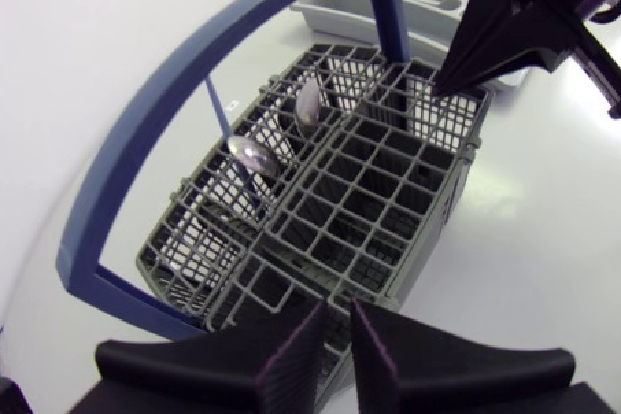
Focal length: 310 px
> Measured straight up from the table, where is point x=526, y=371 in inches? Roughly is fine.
about 8 in
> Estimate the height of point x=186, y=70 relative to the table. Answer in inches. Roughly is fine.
about 9 in
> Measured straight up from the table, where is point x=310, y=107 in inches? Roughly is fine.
about 5 in
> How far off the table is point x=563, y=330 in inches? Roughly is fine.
about 0 in
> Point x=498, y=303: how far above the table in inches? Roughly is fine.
about 0 in
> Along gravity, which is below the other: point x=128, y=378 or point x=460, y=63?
point x=460, y=63
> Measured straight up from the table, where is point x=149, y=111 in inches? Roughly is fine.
about 9 in
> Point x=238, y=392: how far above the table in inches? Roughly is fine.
about 8 in
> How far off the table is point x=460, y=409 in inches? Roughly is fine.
about 8 in
